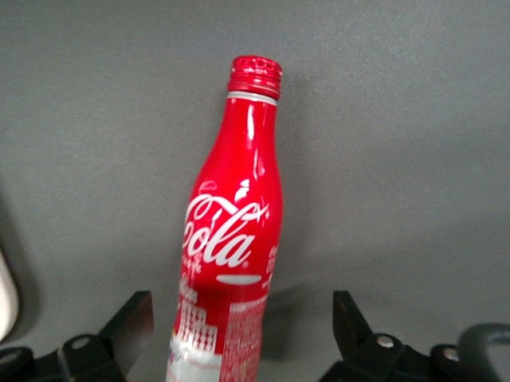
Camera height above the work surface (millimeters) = 192
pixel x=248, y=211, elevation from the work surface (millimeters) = 46
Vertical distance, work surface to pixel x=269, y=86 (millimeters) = 34
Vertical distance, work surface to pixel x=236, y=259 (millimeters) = 47
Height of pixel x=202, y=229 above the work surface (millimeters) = 45
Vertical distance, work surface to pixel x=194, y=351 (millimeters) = 46
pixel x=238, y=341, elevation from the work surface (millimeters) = 43
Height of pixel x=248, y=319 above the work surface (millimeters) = 41
